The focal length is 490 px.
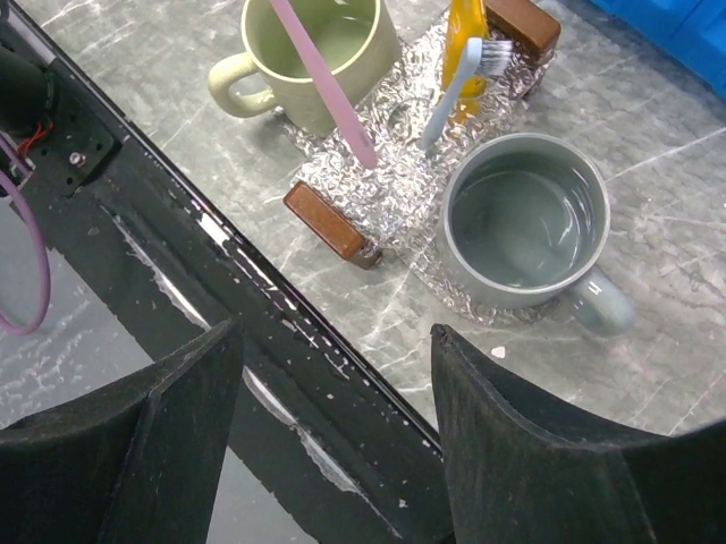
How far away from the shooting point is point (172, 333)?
0.397 m

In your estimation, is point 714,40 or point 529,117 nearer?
point 714,40

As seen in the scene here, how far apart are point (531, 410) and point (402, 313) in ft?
0.948

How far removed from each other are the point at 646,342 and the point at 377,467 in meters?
0.207

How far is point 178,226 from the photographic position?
409 mm

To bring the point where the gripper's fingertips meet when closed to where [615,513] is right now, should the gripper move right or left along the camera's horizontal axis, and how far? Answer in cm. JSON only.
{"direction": "right", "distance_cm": 3.4}

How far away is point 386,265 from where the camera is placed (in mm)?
375

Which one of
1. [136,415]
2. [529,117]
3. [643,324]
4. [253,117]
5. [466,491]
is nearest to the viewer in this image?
[136,415]

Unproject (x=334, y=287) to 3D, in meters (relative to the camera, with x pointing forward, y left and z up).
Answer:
(0.381, 0.023, -0.012)

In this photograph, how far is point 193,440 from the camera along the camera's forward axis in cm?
10.3

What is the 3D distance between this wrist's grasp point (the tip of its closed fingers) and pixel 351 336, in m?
0.228

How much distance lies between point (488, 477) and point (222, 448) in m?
0.074

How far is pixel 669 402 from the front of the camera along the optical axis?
1.088ft

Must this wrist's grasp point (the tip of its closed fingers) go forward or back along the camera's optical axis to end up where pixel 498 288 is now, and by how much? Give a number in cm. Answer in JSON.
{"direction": "forward", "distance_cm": 12.2}

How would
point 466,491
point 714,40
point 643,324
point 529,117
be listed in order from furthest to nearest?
1. point 529,117
2. point 643,324
3. point 714,40
4. point 466,491

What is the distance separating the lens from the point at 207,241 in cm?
40.5

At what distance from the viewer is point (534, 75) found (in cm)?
30.1

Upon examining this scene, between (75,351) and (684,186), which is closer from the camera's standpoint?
(684,186)

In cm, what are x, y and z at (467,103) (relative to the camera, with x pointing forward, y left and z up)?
(30.7, -6.5, 10.5)

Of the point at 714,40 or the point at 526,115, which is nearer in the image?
the point at 714,40

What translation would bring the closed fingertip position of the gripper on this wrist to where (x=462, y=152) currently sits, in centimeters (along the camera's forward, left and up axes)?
(15.5, -7.0, 9.2)

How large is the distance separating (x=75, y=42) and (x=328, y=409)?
1.329 feet

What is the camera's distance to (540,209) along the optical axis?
341 mm

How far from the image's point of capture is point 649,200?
34.5 cm

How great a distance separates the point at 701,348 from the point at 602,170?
137mm

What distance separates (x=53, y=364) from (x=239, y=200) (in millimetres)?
217

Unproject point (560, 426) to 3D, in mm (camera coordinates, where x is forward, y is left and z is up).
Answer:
(72, -29, -22)
